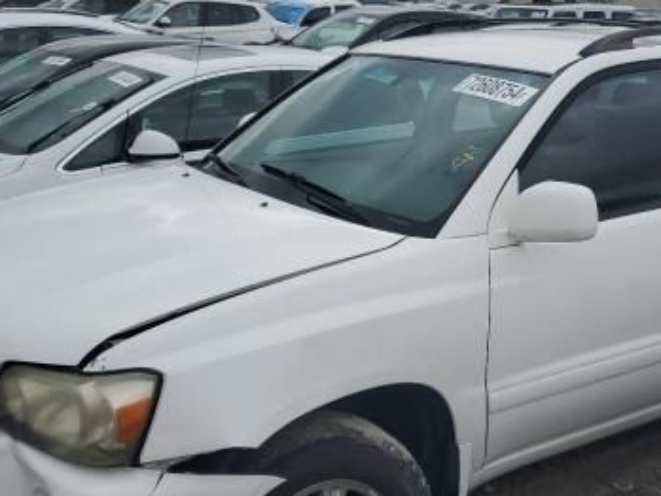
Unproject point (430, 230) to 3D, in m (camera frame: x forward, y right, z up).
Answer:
(2.99, 0.30, 0.05)

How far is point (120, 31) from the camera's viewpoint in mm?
10258

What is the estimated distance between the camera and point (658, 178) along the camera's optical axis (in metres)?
3.50

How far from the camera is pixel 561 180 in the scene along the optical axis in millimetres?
3263

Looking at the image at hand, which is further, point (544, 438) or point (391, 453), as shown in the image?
point (544, 438)

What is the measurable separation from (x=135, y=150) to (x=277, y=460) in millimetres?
2360

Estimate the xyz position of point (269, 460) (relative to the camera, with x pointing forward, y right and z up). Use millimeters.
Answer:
(2584, -152, -541)

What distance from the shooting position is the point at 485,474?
319cm

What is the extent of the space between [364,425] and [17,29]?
8317 millimetres

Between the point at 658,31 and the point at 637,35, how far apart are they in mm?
185

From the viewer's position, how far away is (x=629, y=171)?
3438mm

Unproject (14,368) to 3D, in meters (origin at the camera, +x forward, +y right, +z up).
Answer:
(2.62, -0.80, -0.30)

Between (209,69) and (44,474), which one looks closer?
(44,474)

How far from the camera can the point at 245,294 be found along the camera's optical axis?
268 cm

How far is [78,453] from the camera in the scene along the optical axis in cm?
250

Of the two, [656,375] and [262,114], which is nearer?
[656,375]

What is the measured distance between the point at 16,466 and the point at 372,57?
222cm

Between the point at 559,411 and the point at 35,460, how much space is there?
165cm

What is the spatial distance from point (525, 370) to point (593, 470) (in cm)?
118

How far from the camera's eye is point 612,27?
3.95 metres

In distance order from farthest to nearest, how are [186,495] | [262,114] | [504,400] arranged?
[262,114]
[504,400]
[186,495]

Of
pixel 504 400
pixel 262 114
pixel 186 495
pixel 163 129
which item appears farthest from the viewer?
pixel 163 129

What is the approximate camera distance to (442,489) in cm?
313
